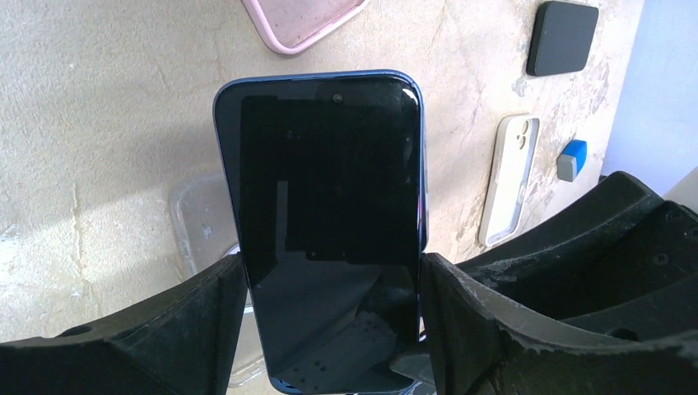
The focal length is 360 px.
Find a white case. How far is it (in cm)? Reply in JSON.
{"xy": [519, 127], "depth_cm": 39.3}
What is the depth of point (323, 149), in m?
0.12
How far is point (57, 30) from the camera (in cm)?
13.5
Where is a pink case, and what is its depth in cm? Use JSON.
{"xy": [294, 22], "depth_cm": 19.2}
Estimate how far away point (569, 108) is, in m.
0.47
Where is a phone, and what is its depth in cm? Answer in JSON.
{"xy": [321, 132], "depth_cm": 12.3}
